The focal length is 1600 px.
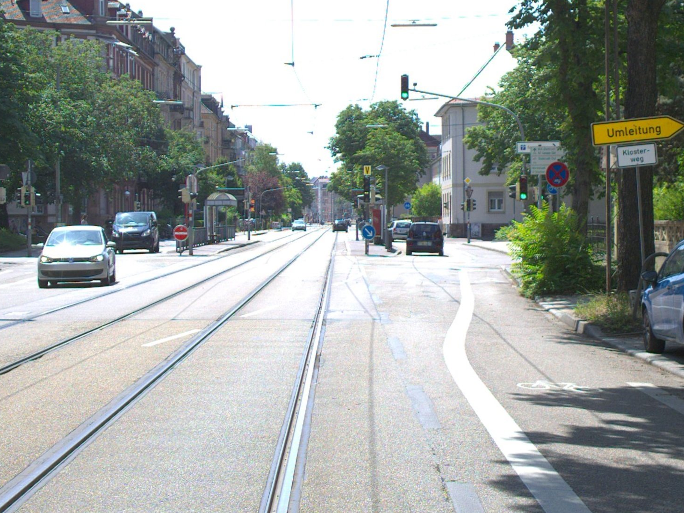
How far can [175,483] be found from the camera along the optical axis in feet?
30.0

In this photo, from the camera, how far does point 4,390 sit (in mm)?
13880

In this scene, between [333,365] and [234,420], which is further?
[333,365]

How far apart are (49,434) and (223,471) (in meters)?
2.07

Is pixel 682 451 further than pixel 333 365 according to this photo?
No

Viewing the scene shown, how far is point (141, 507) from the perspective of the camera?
330 inches

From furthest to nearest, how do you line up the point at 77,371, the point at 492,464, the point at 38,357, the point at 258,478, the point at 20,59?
the point at 20,59
the point at 38,357
the point at 77,371
the point at 492,464
the point at 258,478

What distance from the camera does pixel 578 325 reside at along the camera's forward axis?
24.6 m

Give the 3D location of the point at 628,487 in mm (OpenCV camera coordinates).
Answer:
(1653, 1322, 9274)

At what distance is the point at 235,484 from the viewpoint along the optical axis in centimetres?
913

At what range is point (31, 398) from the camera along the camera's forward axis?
13.2m

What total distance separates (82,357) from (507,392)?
525 centimetres

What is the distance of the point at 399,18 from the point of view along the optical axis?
2296 inches

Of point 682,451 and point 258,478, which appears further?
point 682,451

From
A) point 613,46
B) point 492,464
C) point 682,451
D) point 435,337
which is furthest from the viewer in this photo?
point 613,46

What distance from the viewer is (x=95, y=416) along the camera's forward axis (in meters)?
12.1

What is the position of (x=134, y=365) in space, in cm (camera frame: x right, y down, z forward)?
(-209, 109, 1616)

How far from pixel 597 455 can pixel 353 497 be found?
7.92ft

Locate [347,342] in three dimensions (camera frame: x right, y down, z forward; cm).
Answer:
(7, 104, 1969)

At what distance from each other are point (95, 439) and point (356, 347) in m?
8.00

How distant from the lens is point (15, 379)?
14869 millimetres

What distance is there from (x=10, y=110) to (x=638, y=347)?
59422 mm

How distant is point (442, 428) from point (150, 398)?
10.2 feet
